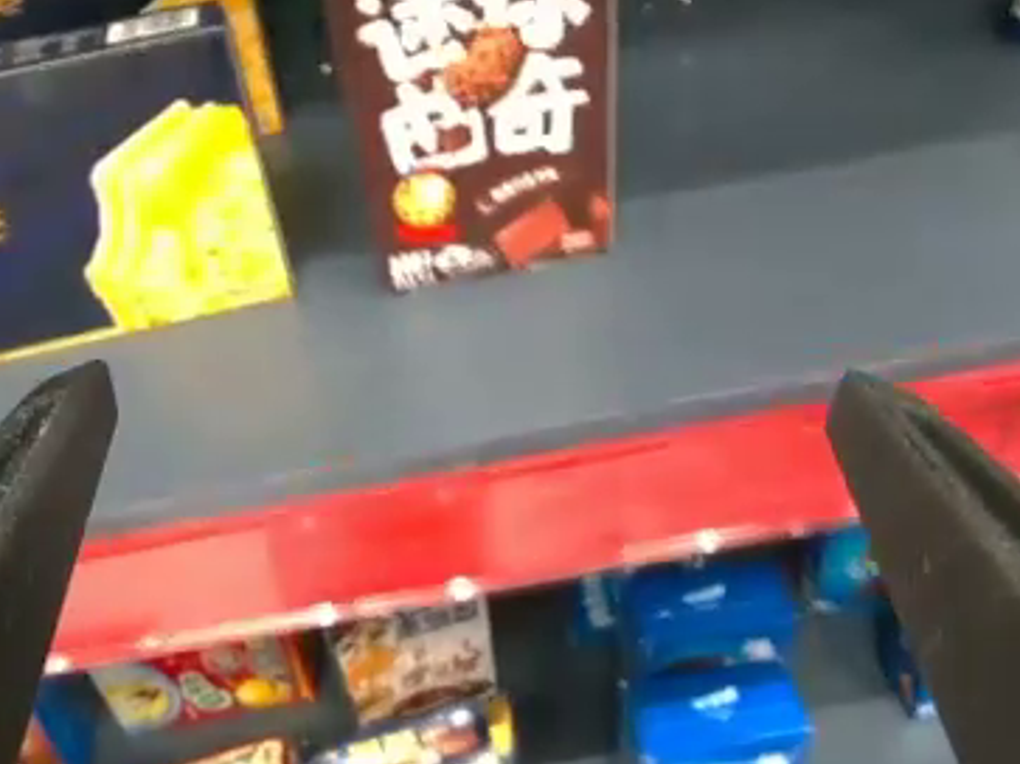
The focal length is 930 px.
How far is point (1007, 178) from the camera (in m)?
0.36
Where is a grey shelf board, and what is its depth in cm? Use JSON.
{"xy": [925, 198], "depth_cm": 35.7}
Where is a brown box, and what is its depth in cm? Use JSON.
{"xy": [470, 12], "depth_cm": 27.8}
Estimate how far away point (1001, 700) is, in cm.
8.8
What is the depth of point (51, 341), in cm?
34.6
